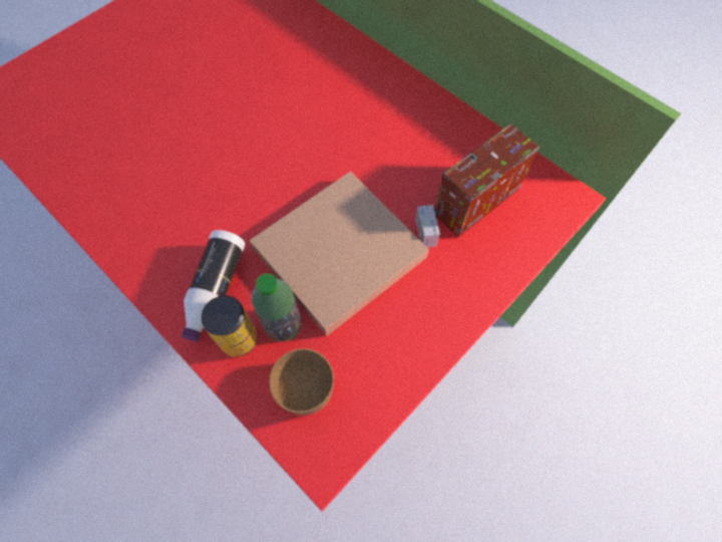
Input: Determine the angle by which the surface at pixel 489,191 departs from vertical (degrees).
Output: 1°.
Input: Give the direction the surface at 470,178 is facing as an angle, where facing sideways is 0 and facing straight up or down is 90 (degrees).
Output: 90°.
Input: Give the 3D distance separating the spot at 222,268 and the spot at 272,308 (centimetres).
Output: 17 centimetres.
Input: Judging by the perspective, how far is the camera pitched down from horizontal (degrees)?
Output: 65°.
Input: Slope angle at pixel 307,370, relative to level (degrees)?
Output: 0°.
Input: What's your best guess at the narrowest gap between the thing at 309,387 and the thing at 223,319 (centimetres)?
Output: 6 centimetres.
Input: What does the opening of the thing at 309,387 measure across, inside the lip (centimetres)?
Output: 10 centimetres.
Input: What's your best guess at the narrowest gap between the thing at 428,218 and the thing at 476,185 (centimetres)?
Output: 1 centimetre.
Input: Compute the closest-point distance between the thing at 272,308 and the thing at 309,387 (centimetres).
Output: 4 centimetres.
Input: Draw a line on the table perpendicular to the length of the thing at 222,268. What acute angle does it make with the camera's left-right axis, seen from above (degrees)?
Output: 13°.
